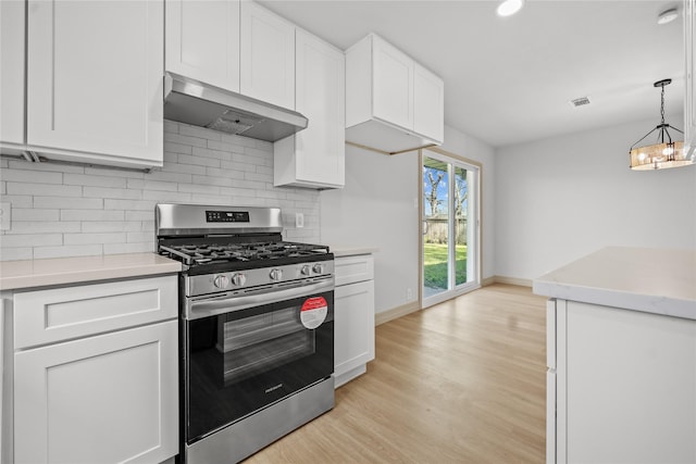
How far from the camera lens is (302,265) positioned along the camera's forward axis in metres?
1.68

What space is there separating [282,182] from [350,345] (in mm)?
1269

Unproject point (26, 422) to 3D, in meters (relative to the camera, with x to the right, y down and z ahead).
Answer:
(-1.08, 0.64, 1.04)

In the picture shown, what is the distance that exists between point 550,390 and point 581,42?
9.19ft

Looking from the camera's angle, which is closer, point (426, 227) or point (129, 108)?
point (129, 108)

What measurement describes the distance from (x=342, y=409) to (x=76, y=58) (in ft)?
7.24

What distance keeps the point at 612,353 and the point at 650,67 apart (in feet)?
11.3

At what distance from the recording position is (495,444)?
155 cm

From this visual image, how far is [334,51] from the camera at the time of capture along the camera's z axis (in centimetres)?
235

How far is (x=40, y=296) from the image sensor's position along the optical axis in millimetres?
1053

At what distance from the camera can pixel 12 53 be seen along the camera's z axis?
3.92 feet

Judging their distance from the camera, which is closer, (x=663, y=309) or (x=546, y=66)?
(x=663, y=309)

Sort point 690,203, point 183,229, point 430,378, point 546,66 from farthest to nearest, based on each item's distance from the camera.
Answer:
1. point 690,203
2. point 546,66
3. point 430,378
4. point 183,229

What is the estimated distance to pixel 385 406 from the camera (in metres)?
1.87

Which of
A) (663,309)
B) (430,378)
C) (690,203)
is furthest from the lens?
(690,203)

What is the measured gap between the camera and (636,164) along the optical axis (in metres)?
3.08

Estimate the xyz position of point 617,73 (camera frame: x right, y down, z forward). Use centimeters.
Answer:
(255, -150, 291)

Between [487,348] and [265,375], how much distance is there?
204 cm

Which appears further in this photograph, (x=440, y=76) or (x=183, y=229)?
(x=440, y=76)

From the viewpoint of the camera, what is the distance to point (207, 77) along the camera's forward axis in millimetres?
1692

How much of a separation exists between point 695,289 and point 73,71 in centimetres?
224

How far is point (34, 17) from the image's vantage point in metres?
1.24

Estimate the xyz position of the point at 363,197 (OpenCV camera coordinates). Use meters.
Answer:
(0.16, -0.36, 3.19)
